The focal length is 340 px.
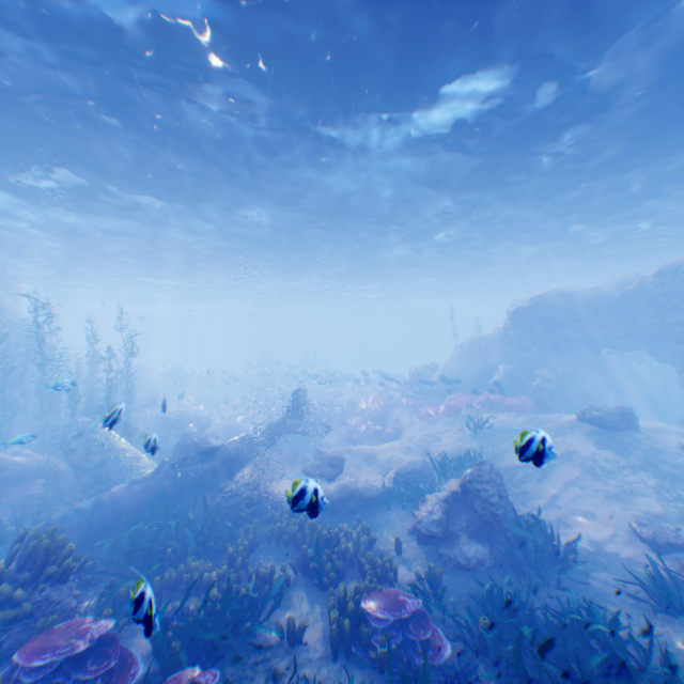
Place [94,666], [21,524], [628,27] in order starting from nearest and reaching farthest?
[94,666], [628,27], [21,524]

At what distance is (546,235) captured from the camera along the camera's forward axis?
22.9 metres

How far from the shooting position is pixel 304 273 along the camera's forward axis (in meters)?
33.1

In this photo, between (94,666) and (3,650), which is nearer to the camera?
(94,666)

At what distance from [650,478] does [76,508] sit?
17.7 m

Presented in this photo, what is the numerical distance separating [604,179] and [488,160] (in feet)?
19.8

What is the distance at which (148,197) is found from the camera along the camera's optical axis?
1609 cm

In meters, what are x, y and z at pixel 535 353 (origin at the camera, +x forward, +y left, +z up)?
(22.20, -12.59, -0.73)

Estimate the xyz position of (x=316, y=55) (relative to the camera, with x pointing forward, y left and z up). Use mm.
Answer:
(8422, 618, 7066)

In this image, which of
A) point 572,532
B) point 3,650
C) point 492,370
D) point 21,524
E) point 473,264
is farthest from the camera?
point 473,264

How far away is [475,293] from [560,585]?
146 ft

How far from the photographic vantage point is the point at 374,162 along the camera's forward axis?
13.4 meters

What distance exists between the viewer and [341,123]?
1102 cm

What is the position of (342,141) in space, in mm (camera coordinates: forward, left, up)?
(12000, -19, 7031)

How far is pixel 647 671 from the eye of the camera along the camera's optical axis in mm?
4824

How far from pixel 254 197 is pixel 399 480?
552 inches

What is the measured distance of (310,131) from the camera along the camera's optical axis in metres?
11.4

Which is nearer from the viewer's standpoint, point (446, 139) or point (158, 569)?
point (158, 569)

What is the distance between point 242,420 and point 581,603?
22545mm

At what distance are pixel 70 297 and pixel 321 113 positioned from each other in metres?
50.1

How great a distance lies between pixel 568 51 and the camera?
333 inches

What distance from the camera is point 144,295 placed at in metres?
45.0

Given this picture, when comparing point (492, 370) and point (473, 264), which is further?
point (473, 264)
